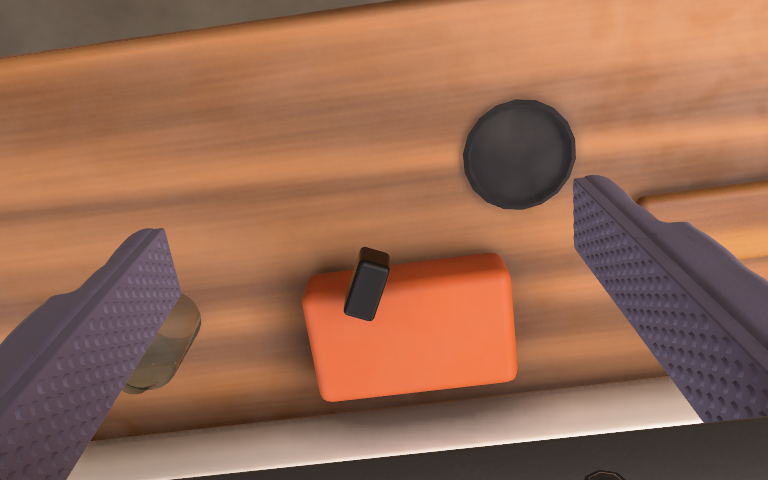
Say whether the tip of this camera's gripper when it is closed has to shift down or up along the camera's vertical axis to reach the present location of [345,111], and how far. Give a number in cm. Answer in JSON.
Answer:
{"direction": "up", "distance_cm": 7.7}

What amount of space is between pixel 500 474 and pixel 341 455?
0.37 meters

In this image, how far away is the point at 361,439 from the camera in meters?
0.43

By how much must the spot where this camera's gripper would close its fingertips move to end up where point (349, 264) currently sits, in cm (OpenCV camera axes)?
(-1.9, 1.7, 22.2)

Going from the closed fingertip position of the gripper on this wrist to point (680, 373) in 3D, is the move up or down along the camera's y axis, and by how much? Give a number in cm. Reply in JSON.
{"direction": "down", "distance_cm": 2.8}

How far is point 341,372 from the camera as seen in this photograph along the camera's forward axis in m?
0.41

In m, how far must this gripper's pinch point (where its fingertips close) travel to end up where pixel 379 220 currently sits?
0.21

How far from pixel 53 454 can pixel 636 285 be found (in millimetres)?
132

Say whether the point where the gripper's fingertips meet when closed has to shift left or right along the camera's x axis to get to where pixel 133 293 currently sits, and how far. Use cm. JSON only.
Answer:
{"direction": "left", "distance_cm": 6.4}

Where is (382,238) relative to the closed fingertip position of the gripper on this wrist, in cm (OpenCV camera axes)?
(0.3, 0.0, 21.5)

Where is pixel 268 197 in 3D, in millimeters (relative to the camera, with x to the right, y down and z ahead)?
(-74, -27, 414)

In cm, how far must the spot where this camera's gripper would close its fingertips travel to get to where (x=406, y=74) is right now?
20.4

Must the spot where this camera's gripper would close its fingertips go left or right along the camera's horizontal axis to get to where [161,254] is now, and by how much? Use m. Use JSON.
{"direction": "left", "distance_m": 0.064}

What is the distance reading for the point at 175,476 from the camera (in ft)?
1.40

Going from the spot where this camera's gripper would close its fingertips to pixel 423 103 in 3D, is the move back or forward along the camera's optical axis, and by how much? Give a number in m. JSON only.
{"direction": "forward", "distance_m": 0.185}

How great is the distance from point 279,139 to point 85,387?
0.27 metres

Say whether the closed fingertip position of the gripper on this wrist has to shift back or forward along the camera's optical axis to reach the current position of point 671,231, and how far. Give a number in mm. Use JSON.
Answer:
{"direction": "back", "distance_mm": 55}

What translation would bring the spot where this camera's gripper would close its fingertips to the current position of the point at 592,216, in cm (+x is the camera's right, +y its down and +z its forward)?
(6.3, -0.6, -2.4)

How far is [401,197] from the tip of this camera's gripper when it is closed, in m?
0.21

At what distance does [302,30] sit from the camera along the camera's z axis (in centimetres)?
37.8
